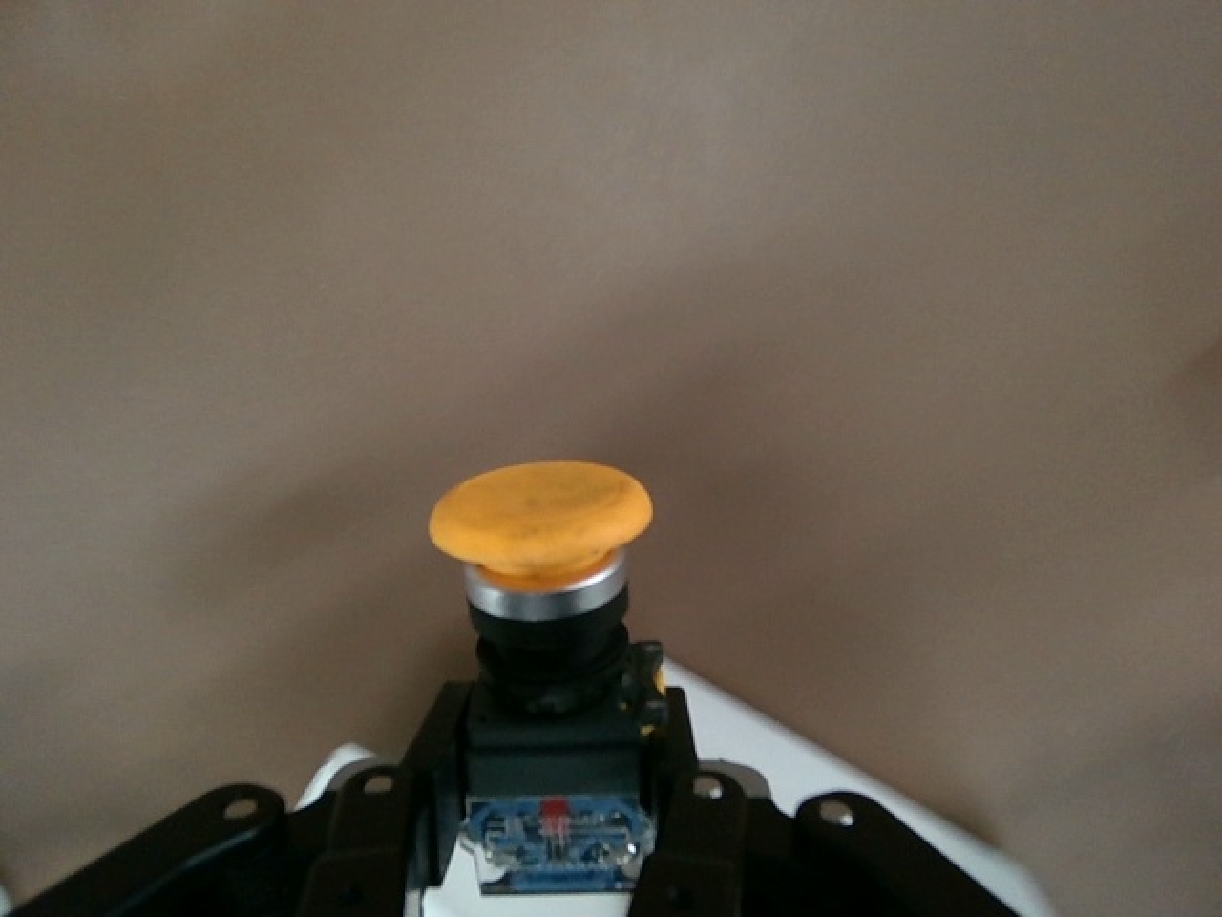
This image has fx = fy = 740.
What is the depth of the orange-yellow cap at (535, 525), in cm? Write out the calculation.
True span ≈ 3.9 cm
Opposite edges: (430, 533), (649, 517)
Span in the image = sqrt((649 - 430)^2 + (533 - 517)^2) = 220 px
Depth = focal length * true span / span in the image = 740 * 3.9 / 220 = 13.1 cm
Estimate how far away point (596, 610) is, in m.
0.133
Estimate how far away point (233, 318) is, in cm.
47.8
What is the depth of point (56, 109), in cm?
44.4
